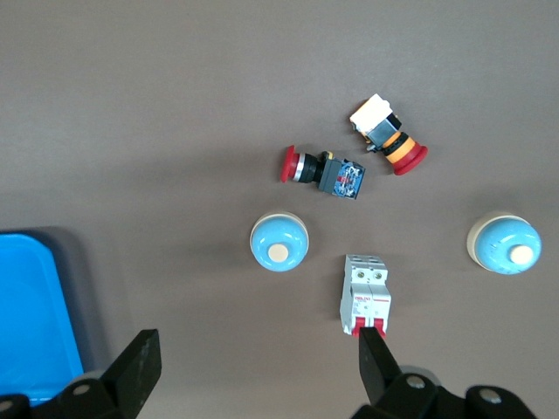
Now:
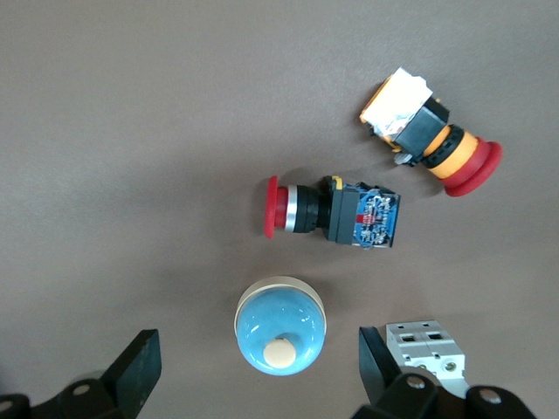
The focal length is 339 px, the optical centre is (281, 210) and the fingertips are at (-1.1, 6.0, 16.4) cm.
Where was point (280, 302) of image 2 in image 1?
[283, 224]
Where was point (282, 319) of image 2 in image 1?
[283, 234]
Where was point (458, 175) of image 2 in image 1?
[400, 161]
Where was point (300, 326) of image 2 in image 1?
[293, 241]
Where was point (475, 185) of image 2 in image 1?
[408, 169]
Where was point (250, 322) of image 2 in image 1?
[262, 233]
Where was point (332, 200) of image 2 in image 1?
[324, 165]
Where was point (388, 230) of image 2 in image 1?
[355, 188]
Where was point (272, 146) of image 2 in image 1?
[293, 127]
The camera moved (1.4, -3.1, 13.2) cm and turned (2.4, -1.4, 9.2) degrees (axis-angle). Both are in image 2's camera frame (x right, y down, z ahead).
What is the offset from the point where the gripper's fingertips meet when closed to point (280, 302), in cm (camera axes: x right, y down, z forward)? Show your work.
Match in image 1: (283, 224)
Lens distortion: small
With the camera's turn undone = (283, 224) rotated by (-2.4, 1.4, -9.2) degrees = (295, 237)
Disparity in y = 237 - 302 = -65 px
Pixels from centre = 237 - 210 = 27 px
Depth = (focal length · move down - pixels from centre · move ahead) / disparity = (339 · (-3.1) - 27 · 13.2) / (-65) = (-1050.9 - 356.4) / (-65) = -1407.3 / (-65) = 21.7 cm
Right of the camera = (x - centre x) · depth / focal length = (280 - 281) · 21.7 / 339 = -0.1 cm
Down from the camera = (y - centre y) · depth / focal length = (302 - 210) · 21.7 / 339 = 5.9 cm
Offset = (right, down, depth) - fingertips = (-0.1, 5.9, 21.7) - (-1.1, 6.0, 16.4) = (1.0, -0.1, 5.3) cm
Would closing now pinch that exact spot? no
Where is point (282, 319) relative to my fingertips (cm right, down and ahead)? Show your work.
Match in image 1: (283, 234)
Lens distortion: small
With the camera's turn undone = (283, 234) rotated by (-2.4, 1.4, -9.2) degrees = (296, 247)
Disparity in y = 247 - 319 = -72 px
Pixels from centre = 247 - 210 = 37 px
Depth = (focal length · move down - pixels from centre · move ahead) / disparity = (339 · (-3.1) - 37 · 13.2) / (-72) = (-1050.9 - 488.4) / (-72) = -1539.3 / (-72) = 21.4 cm
Right of the camera = (x - centre x) · depth / focal length = (282 - 281) · 21.4 / 339 = 0.1 cm
Down from the camera = (y - centre y) · depth / focal length = (319 - 210) · 21.4 / 339 = 6.9 cm
Offset = (right, down, depth) - fingertips = (0.1, 6.9, 21.4) - (-1.1, 6.0, 16.4) = (1.2, 0.9, 5.0) cm
Would closing now pinch that exact spot? no
